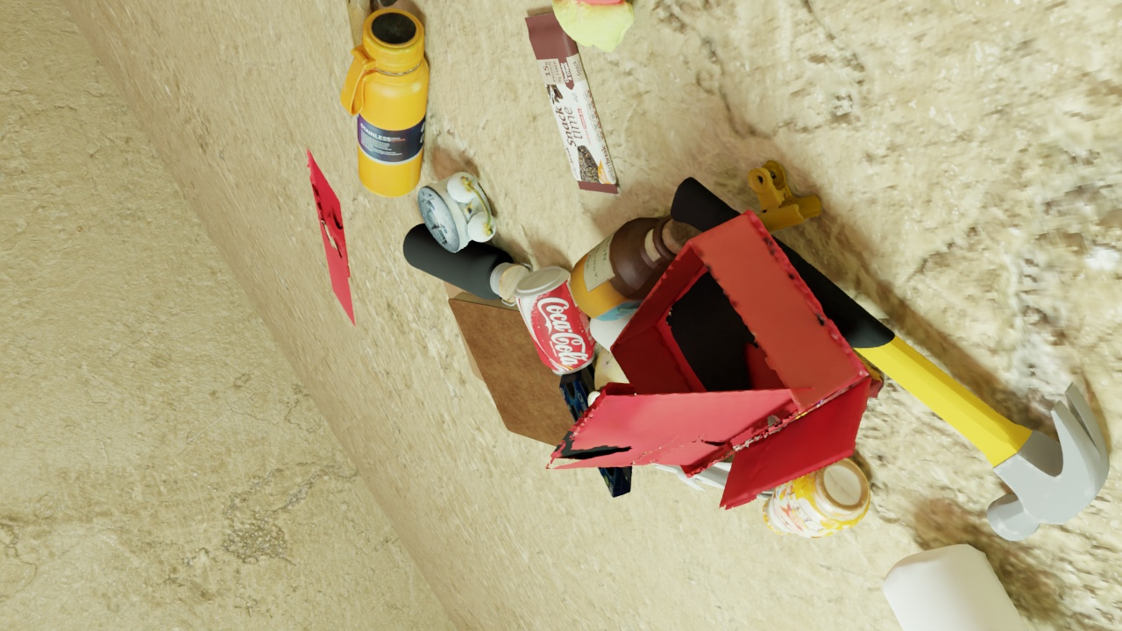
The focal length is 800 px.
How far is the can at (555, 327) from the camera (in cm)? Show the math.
Edge pixels: (535, 270), (576, 372)
True size parallel to the image plane: about 11.7 cm
Size in pixels = sqrt((576 - 535)^2 + (372 - 270)^2) = 110 px
Distance = focal length * true size / size in pixels = 800 * 11.7 / 110 = 85.1 cm
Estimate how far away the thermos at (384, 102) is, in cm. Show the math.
Edge pixels: (392, 8), (378, 195)
True size parallel to the image plane: about 20.5 cm
Size in pixels = sqrt((392 - 378)^2 + (195 - 8)^2) = 188 px
Distance = focal length * true size / size in pixels = 800 * 20.5 / 188 = 87.2 cm
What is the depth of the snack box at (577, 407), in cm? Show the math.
Edge pixels: (575, 372), (619, 496)
True size parallel to the image plane: about 14.8 cm
Size in pixels = sqrt((619 - 575)^2 + (496 - 372)^2) = 132 px
Distance = focal length * true size / size in pixels = 800 * 14.8 / 132 = 89.7 cm
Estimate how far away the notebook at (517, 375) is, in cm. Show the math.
Edge pixels: (467, 292), (554, 445)
True size parallel to the image plane: about 21.9 cm
Size in pixels = sqrt((554 - 467)^2 + (445 - 292)^2) = 176 px
Distance = focal length * true size / size in pixels = 800 * 21.9 / 176 = 99.5 cm
